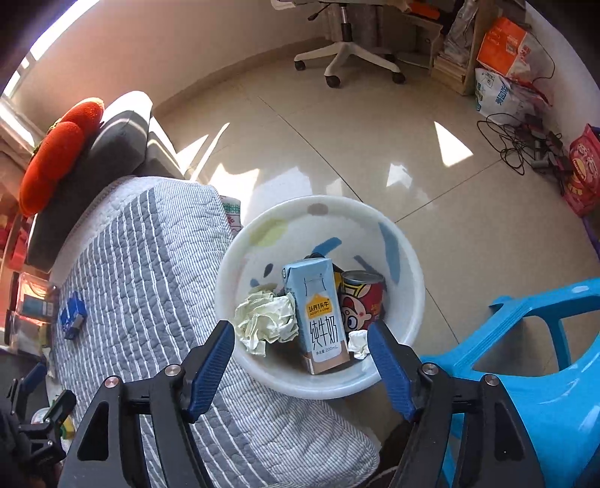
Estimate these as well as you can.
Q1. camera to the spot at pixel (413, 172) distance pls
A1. approx. 57.5 centimeters

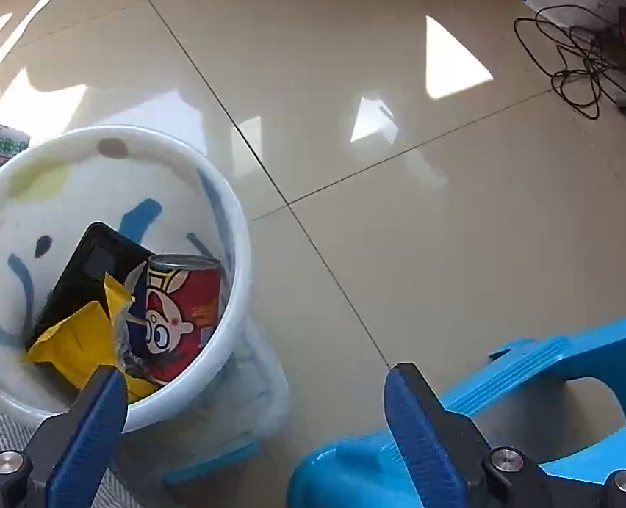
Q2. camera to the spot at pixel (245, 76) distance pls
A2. approx. 69.9 centimeters

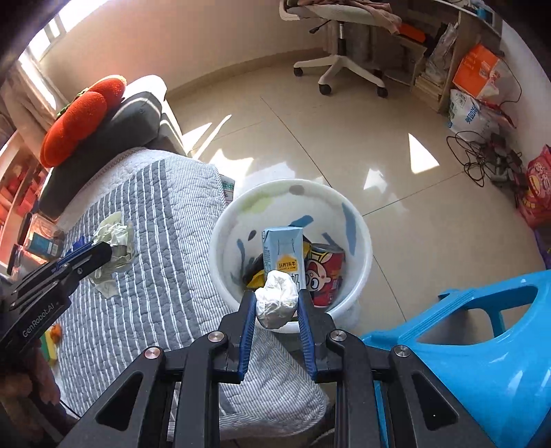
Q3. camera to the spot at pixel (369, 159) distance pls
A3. approx. 65.8 centimeters

